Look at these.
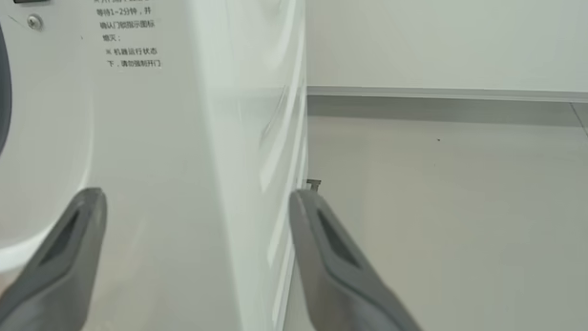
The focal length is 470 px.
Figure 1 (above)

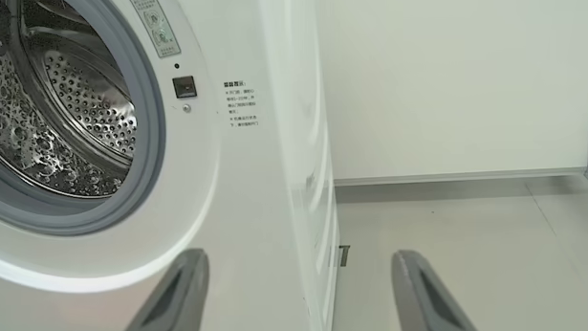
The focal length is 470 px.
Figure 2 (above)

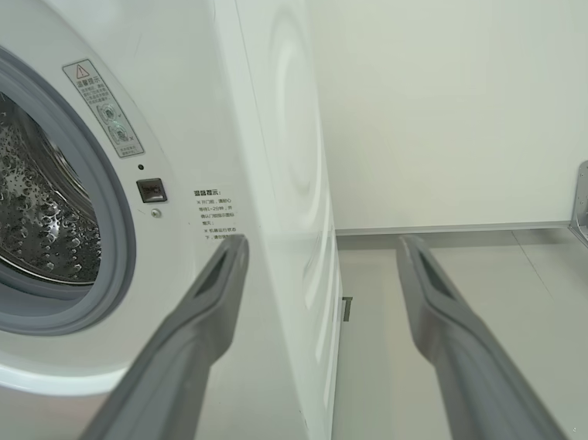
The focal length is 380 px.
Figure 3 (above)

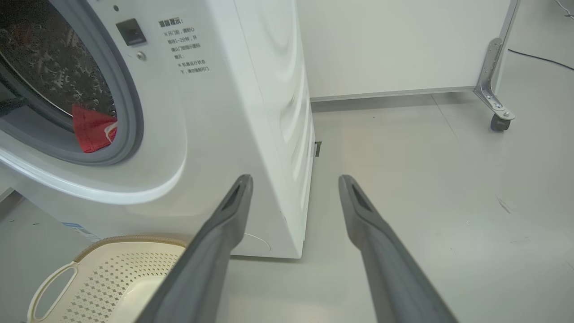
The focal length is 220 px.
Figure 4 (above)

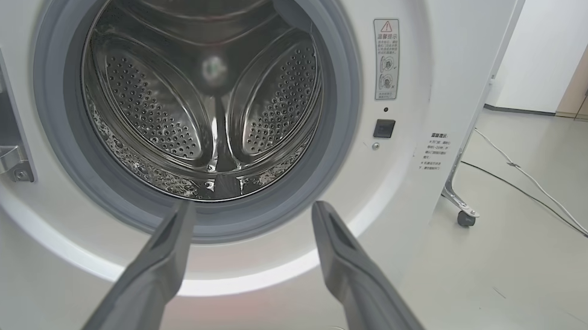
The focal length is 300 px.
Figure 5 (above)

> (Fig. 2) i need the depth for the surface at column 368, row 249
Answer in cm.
108.1 cm
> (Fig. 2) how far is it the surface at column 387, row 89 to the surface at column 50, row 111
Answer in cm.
73.6 cm
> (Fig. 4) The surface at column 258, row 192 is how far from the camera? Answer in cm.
33.0 cm
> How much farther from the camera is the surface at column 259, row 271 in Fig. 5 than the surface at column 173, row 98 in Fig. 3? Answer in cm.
13.2 cm
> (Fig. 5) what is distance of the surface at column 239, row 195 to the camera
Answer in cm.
37.6 cm
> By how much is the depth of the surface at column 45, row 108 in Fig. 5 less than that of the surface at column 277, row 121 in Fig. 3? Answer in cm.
11.4 cm
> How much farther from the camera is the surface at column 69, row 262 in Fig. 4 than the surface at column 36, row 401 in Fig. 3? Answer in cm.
17.6 cm
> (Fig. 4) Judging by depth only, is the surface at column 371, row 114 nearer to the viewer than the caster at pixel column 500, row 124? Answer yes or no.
no
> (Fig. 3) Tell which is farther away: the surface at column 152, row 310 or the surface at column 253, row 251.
the surface at column 152, row 310
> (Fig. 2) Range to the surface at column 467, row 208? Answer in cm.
120.0 cm
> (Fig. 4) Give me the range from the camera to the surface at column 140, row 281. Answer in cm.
54.0 cm
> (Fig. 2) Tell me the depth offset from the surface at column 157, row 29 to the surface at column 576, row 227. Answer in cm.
56.2 cm
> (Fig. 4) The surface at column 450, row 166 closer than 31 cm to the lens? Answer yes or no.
no
